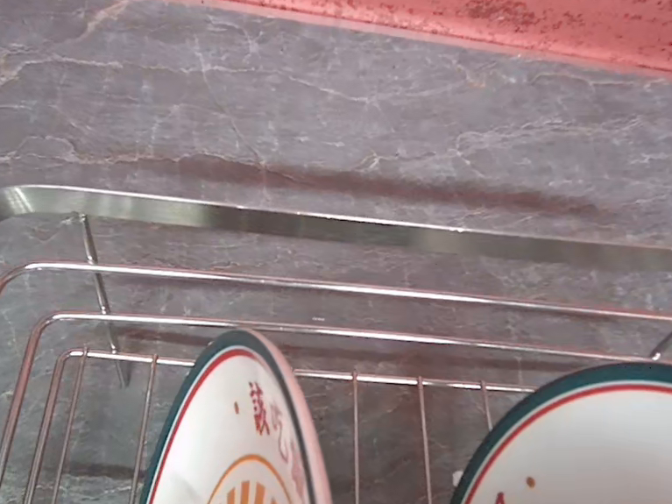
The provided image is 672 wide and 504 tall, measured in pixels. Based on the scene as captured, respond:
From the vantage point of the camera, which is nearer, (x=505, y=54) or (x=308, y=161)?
(x=308, y=161)

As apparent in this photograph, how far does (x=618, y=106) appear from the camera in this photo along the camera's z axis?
417 mm

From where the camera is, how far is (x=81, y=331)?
28.5cm

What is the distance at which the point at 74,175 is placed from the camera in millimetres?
329

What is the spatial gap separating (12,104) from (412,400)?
281mm

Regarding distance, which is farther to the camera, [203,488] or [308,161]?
[308,161]

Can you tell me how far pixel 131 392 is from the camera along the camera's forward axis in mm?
273

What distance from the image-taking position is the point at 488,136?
38.8cm

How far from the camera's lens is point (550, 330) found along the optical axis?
32.2 cm

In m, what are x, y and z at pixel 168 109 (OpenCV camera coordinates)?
(-0.103, -0.081, 0.362)

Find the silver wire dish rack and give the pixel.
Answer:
(209, 211)

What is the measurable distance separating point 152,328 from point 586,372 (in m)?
0.20

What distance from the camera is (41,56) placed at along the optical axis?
36.9 cm

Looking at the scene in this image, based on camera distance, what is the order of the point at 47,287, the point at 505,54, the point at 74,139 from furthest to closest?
the point at 505,54, the point at 74,139, the point at 47,287

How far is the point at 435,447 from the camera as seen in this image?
0.28 metres

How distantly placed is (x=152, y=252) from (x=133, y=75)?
0.12 meters

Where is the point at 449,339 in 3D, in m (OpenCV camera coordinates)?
(0.058, 0.043, 0.304)

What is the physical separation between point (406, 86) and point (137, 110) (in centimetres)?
17.3
